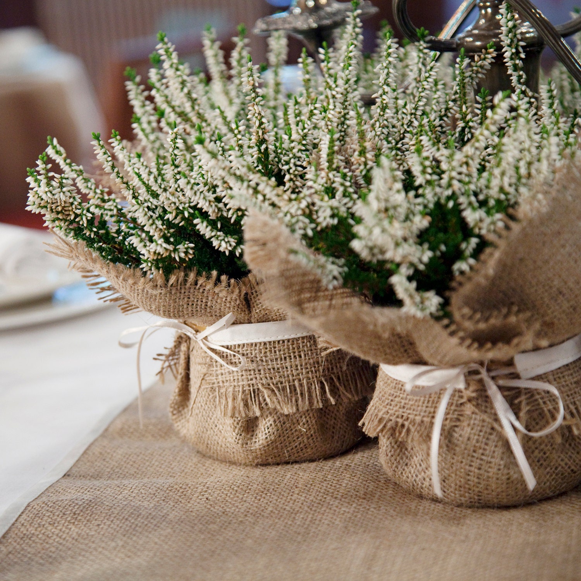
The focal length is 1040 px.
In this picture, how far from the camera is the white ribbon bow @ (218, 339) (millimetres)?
about 584mm
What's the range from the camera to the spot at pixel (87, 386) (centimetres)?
about 74.8cm
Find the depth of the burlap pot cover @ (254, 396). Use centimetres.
about 58.2cm
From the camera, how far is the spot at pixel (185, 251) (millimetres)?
about 548mm
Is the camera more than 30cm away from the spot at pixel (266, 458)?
yes
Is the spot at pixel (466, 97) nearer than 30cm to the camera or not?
no
